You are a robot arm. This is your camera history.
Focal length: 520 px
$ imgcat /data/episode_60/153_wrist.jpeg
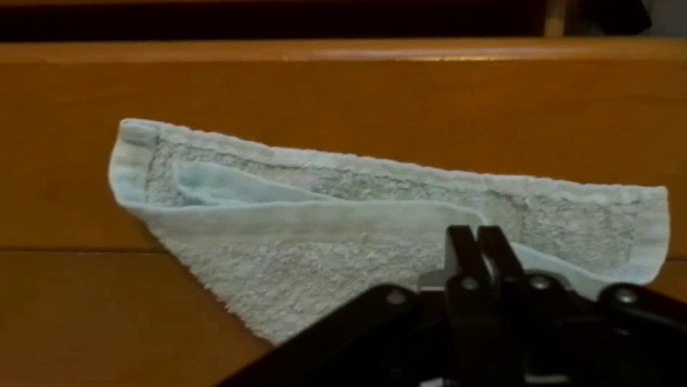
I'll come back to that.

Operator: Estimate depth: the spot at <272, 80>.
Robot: Depth: 21.1 cm.
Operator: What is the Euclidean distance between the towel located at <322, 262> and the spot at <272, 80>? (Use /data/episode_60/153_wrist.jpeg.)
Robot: Looks like 7.4 cm.
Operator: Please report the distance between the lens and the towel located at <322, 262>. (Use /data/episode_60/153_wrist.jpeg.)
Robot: The depth is 20.2 cm.
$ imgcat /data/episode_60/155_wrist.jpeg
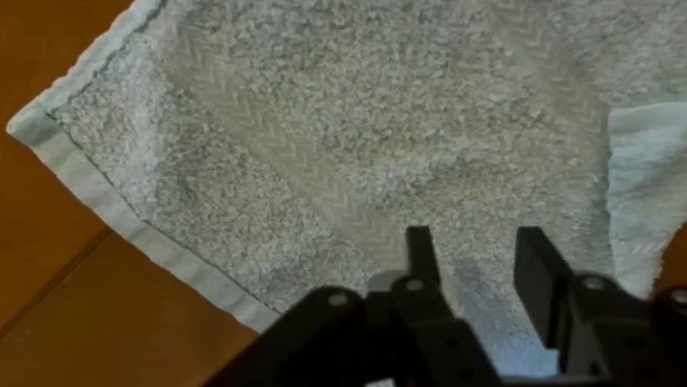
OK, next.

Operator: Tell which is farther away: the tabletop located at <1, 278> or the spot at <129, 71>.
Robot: I'd go with the tabletop located at <1, 278>.
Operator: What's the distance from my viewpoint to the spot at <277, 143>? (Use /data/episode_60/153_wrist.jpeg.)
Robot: Depth: 21.7 cm.
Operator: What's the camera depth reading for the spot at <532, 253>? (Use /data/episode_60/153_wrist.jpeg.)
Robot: Approximately 18.4 cm.
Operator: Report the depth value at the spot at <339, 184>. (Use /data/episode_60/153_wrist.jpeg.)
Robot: 20.4 cm.
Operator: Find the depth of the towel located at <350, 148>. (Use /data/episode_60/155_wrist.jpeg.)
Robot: Close to 20.0 cm.
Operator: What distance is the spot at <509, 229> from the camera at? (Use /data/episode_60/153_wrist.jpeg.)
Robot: Maybe 19.2 cm.
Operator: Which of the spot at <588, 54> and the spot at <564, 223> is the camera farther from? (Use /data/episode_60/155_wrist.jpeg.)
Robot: It's the spot at <564, 223>.
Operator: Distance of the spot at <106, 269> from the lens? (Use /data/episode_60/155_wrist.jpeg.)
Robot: It's 22.0 cm away.
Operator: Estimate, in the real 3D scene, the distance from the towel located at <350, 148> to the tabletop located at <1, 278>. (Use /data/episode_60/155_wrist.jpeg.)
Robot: The distance is about 15.0 cm.
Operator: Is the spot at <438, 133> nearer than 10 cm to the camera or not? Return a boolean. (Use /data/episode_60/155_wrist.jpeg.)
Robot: False
